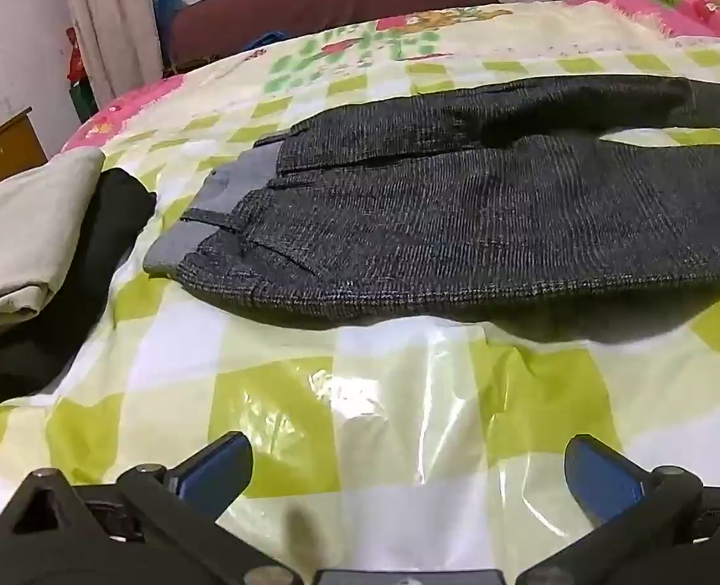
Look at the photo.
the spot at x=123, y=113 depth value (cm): 103.8
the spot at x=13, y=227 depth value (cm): 31.4
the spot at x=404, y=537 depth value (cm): 14.4
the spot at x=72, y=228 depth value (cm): 31.5
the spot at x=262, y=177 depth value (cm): 36.1
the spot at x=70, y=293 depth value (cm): 29.0
